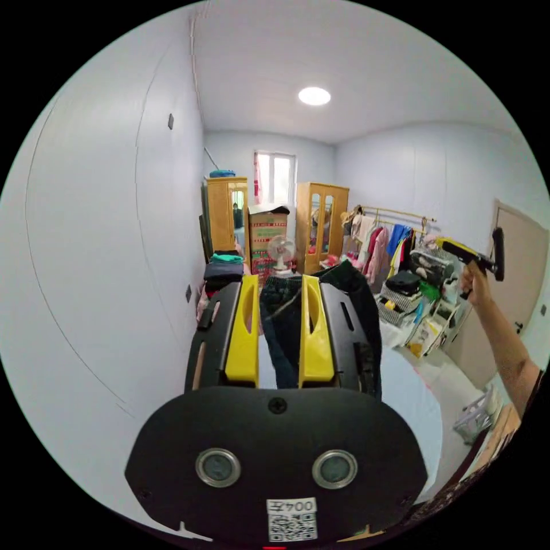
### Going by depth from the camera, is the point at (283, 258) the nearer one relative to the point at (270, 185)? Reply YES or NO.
YES

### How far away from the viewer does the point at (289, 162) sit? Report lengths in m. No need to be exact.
2.8

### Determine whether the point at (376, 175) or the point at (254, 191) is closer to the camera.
point at (376, 175)

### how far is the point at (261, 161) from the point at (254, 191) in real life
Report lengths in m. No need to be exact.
0.6

